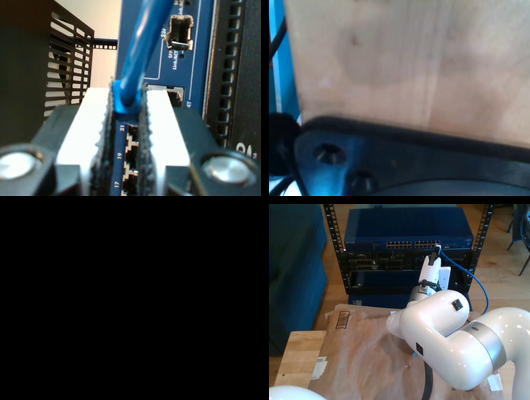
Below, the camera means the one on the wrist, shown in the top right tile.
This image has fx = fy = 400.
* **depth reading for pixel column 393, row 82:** 13 centimetres
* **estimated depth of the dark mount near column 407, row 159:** 14 centimetres
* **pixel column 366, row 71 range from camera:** 12 centimetres
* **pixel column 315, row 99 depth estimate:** 13 centimetres
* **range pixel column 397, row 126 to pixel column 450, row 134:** 2 centimetres
